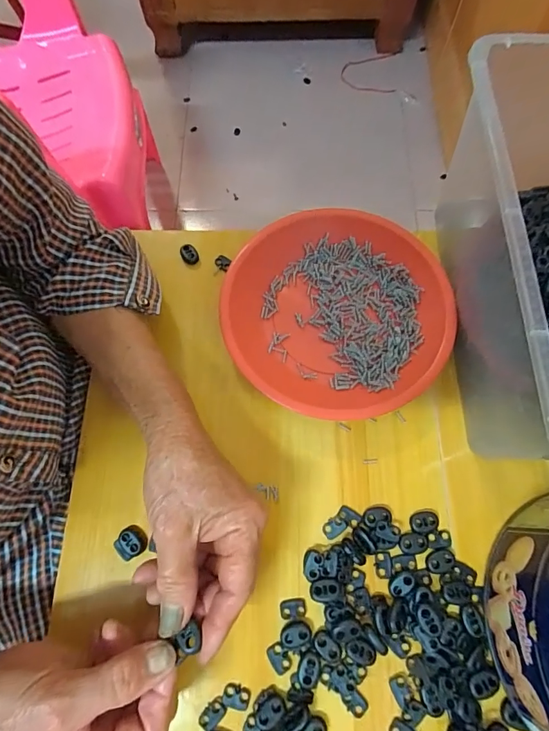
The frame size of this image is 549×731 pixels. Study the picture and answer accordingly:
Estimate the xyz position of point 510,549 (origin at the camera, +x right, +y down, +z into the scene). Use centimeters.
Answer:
(16.4, 12.8, 28.2)

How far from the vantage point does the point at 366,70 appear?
1.147m

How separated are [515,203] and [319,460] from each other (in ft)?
0.727

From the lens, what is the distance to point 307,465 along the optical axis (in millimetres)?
329

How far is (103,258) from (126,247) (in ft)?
0.068

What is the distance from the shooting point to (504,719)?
0.269 meters

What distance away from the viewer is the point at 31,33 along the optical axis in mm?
739

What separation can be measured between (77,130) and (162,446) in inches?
28.96

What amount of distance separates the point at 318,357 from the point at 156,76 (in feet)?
3.854

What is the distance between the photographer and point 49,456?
29.6 centimetres

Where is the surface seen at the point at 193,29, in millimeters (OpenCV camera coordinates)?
(-209, -862, 1038)

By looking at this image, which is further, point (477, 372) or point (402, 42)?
point (402, 42)

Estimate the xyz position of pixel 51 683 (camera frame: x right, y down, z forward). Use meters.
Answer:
(-0.117, 0.166, 0.211)

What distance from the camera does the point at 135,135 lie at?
72.3 centimetres

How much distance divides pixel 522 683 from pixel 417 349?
0.233m

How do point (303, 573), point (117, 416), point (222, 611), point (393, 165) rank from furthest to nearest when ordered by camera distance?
point (393, 165)
point (117, 416)
point (303, 573)
point (222, 611)

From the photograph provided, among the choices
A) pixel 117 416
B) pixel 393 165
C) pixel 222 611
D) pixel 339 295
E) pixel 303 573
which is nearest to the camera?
pixel 222 611

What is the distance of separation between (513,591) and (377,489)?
0.105m

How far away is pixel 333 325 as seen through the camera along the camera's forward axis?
0.362m

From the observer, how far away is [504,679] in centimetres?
27.3

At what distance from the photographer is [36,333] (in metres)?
0.306

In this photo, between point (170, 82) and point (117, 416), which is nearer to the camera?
point (117, 416)

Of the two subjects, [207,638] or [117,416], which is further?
[117,416]
